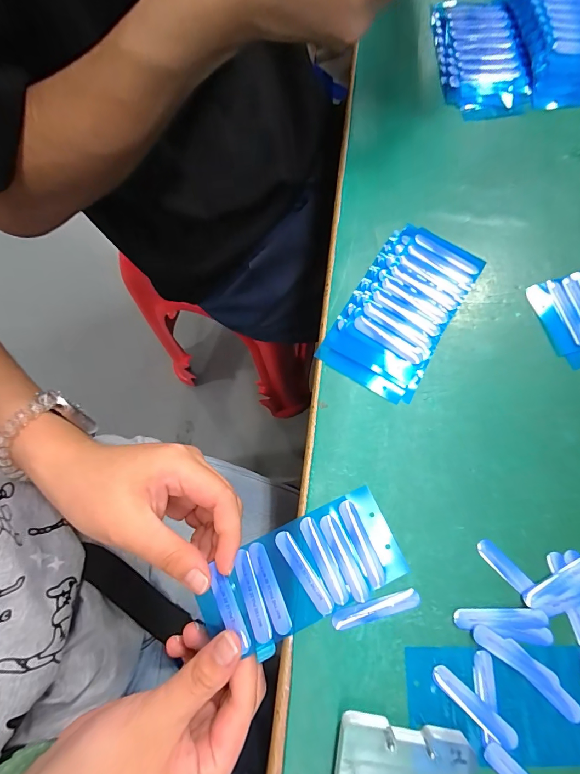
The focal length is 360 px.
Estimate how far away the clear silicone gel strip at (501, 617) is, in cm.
20.1
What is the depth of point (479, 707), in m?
0.188
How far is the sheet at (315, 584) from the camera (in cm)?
20.8
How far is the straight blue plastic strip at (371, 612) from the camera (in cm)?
20.6
